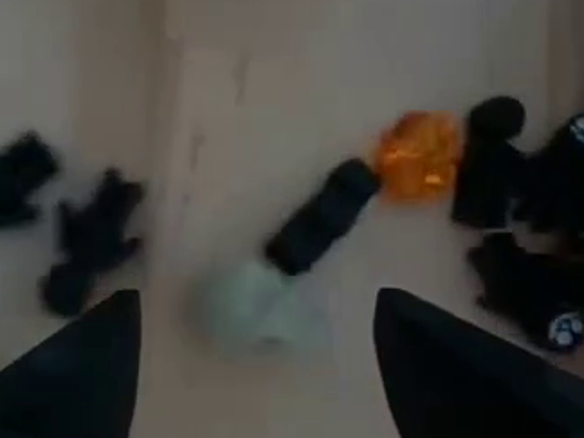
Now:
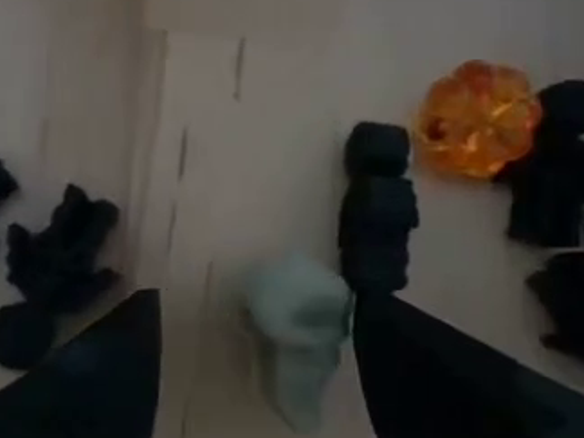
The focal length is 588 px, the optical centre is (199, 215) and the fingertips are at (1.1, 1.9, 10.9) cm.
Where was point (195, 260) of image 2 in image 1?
[204, 234]
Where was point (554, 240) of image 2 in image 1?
[487, 222]
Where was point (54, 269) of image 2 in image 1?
[92, 237]
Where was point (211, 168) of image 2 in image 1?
[218, 159]
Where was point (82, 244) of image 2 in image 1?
[115, 217]
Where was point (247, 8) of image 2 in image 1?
[248, 26]
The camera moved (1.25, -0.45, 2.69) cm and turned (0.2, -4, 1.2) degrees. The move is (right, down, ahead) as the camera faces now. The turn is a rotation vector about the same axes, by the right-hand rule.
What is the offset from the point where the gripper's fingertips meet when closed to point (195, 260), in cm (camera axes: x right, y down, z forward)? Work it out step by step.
Same point in image 1: (204, 234)
Lens distortion: small
With the camera's turn undone = (204, 234) rotated by (-0.2, 4, -1.2) degrees = (246, 236)
Shift in x = 246 − 195 = 51 px
Pixels from centre = 246 − 199 = 47 px
Depth = (focal length × move right − pixels from centre × move ahead) ÷ shift = (588 × 1.25 − 47 × 2.69) ÷ 51 = (735 − 126.43) ÷ 51 = 608.57 ÷ 51 = 11.9 cm
Right of the camera = (x − centre x) × depth ÷ focal length = (195 − 199) × 11.9 ÷ 588 = -0.1 cm
Down from the camera = (y − centre y) × depth ÷ focal length = (260 − 215) × 11.9 ÷ 588 = 0.9 cm
From the fingertips = (right, down, depth) − fingertips = (-0.1, 0.9, 11.9) − (1.1, 1.9, 10.9) = (-1.2, -1.0, 1.0) cm
Between the fingers? maybe
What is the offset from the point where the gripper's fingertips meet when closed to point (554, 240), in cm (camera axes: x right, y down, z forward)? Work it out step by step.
Same point in image 1: (487, 222)
Lens distortion: small
With the camera's turn undone = (487, 222) rotated by (-0.2, 4, -1.2) degrees = (540, 218)
Shift in y = 218 − 240 = -22 px
Pixels from centre = 218 − 215 = 3 px
Depth = (focal length × move down − pixels from centre × move ahead) ÷ shift = (588 × (-0.45) − 3 × 2.69) ÷ (-22) = (-264.6 − 8.07) ÷ (-22) = -272.67 ÷ (-22) = 12.4 cm
Right of the camera = (x − centre x) × depth ÷ focal length = (554 − 199) × 12.4 ÷ 588 = 7.5 cm
Down from the camera = (y − centre y) × depth ÷ focal length = (240 − 215) × 12.4 ÷ 588 = 0.5 cm
From the fingertips = (right, down, depth) − fingertips = (7.5, 0.5, 12.4) − (1.1, 1.9, 10.9) = (6.4, -1.4, 1.5) cm
Between the fingers? no
